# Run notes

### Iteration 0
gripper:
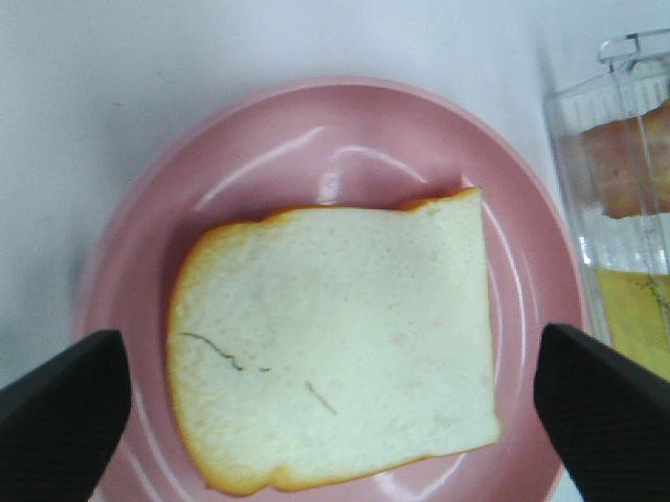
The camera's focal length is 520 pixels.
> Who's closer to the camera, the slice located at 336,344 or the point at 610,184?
the slice located at 336,344

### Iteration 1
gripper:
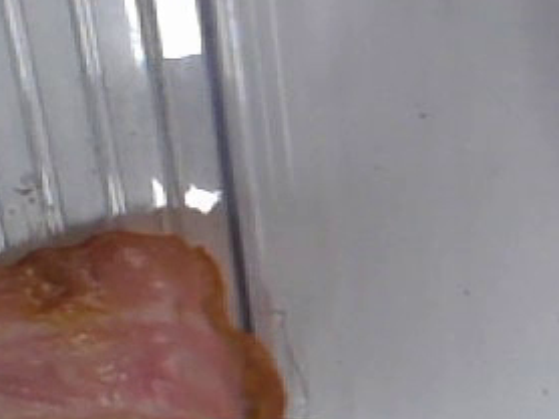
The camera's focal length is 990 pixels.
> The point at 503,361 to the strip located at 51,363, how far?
7.9 cm
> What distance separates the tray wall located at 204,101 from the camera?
16.2 cm
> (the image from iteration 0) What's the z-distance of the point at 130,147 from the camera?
18.4 cm

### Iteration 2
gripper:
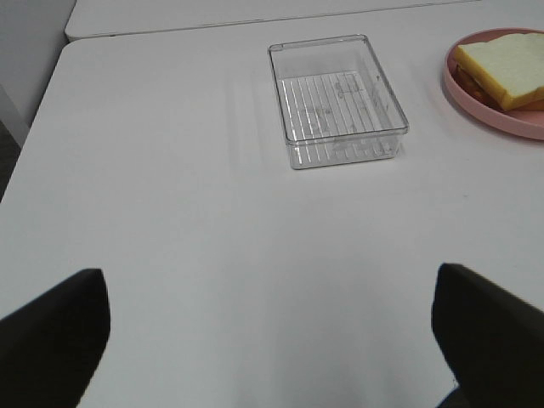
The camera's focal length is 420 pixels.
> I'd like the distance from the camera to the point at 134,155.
50.8 cm
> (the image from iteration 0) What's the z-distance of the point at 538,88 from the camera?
26.4 cm
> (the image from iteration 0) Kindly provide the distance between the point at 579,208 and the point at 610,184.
2.5 cm
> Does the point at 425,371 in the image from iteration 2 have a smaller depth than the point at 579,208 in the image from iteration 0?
nope
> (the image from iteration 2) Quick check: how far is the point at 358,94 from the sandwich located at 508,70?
18.1 cm
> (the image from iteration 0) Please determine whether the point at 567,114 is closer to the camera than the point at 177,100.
nope
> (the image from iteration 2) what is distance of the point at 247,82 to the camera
59.5 cm
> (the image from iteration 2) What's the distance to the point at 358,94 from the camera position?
56.2 cm
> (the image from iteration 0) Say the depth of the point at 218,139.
17.2 cm
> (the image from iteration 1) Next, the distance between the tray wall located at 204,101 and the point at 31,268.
4.2 cm
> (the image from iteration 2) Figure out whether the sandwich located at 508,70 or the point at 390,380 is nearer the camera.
the point at 390,380
